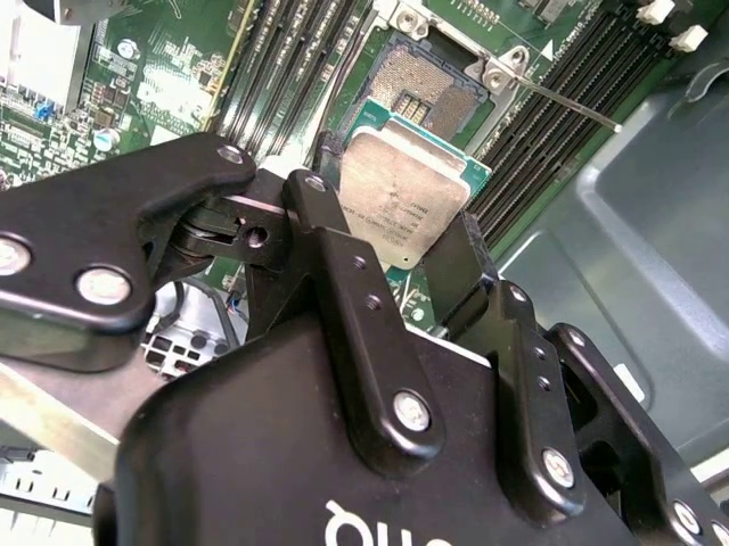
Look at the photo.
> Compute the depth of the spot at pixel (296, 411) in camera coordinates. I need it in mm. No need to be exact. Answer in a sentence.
Along the camera's viewing axis, the spot at pixel (296, 411) is 64 millimetres out.
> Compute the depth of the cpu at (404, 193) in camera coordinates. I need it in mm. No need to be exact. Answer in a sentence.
Along the camera's viewing axis, the cpu at (404, 193) is 147 millimetres out.
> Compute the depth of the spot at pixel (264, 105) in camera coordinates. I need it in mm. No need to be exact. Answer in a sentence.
Along the camera's viewing axis, the spot at pixel (264, 105) is 207 millimetres out.
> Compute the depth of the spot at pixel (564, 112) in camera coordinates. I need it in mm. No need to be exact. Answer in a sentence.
Along the camera's viewing axis, the spot at pixel (564, 112) is 210 millimetres out.
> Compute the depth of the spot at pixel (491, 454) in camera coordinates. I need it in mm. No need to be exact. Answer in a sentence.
Along the camera's viewing axis, the spot at pixel (491, 454) is 77 millimetres out.
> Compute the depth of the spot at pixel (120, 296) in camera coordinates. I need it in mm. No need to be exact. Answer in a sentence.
Along the camera's viewing axis, the spot at pixel (120, 296) is 62 millimetres out.
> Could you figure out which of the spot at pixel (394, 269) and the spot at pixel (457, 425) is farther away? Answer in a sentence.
Out of the spot at pixel (394, 269) and the spot at pixel (457, 425), the one further from the camera is the spot at pixel (394, 269).
